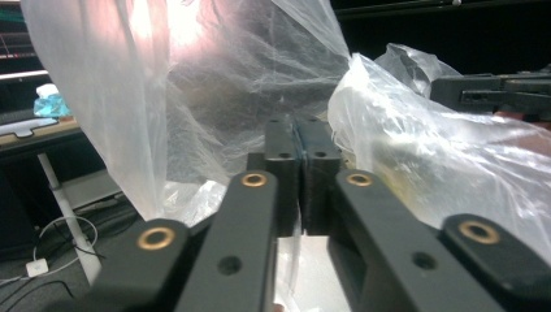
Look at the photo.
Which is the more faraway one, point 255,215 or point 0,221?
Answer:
Point 0,221, by depth.
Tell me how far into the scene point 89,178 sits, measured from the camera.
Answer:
Approximately 141 centimeters.
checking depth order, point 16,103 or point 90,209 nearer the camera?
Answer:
Pretty sure it's point 16,103.
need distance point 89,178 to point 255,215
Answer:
Approximately 164 centimeters.
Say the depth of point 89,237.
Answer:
146 centimeters or so.
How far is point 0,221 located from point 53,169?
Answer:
Looks like 30 centimeters.
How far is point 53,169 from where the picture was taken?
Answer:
129 centimeters from the camera.
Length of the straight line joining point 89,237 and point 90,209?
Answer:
Straight line: 14 centimeters.
